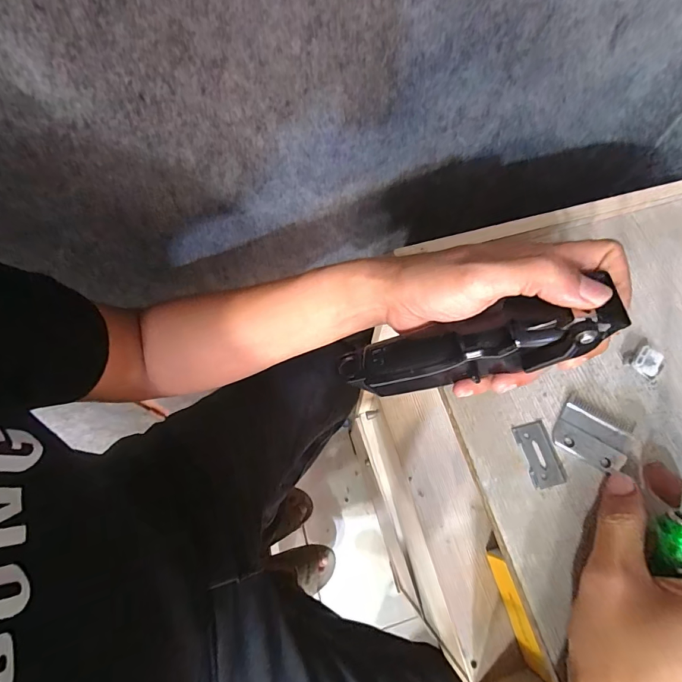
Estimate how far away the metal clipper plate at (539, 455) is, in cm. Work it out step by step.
Endpoints: (526, 423), (552, 487)
Actual span ~ 4.6 cm
Apparent span = sqrt((552 - 526)**2 + (487 - 423)**2) = 69 px
Focal length ~ 400 px
Depth = focal length * actual span / apparent span = 400 * 4.6 / 69 = 26.7 cm
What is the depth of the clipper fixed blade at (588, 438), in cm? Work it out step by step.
Endpoints: (557, 415), (631, 458)
Actual span ~ 5.7 cm
Apparent span = sqrt((631 - 557)**2 + (458 - 415)**2) = 86 px
Depth = focal length * actual span / apparent span = 400 * 5.7 / 86 = 26.5 cm
